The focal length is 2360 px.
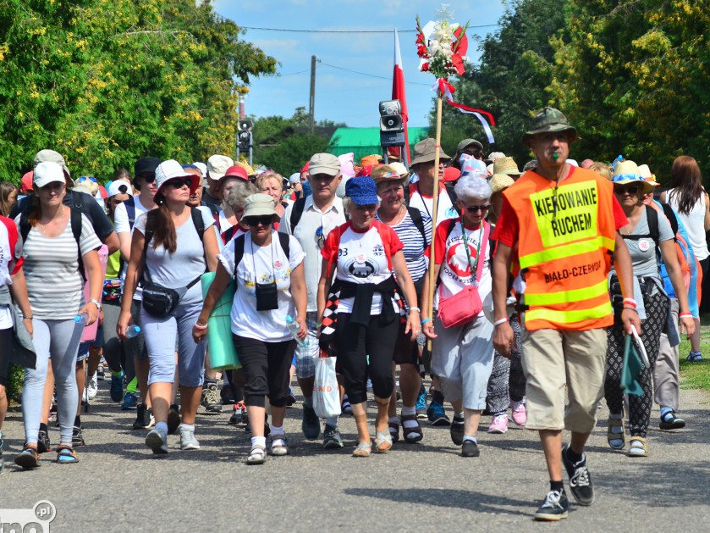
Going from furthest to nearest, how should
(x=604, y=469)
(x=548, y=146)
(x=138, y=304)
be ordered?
(x=138, y=304) > (x=604, y=469) > (x=548, y=146)

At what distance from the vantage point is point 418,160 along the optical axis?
20.4 m

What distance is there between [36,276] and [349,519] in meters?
4.35

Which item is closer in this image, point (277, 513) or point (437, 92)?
point (277, 513)

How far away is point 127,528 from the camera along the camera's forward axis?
1177 centimetres

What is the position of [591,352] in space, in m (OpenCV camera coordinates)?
(1.24, 0.45, 12.38)

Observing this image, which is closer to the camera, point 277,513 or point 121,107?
point 277,513

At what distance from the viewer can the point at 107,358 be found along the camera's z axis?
21.3 metres

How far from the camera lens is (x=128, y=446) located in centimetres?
1733

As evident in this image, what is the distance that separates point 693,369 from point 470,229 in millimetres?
8453

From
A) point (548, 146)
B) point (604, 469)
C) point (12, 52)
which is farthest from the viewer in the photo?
point (12, 52)

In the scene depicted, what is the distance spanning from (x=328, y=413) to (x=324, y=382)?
21cm

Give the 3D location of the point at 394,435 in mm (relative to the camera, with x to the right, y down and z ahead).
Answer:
(288, 1220, 17083)

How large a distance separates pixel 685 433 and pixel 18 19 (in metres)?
31.4

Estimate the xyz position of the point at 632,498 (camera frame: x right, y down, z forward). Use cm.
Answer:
(152, 127, 1289)

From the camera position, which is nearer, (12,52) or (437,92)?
(437,92)

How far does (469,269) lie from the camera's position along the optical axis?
16704 millimetres

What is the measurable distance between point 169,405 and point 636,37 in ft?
162

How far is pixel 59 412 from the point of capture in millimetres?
16163

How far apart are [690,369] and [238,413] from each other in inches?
260

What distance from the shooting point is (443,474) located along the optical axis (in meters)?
14.5

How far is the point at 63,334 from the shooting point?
1584cm

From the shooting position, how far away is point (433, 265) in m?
16.9
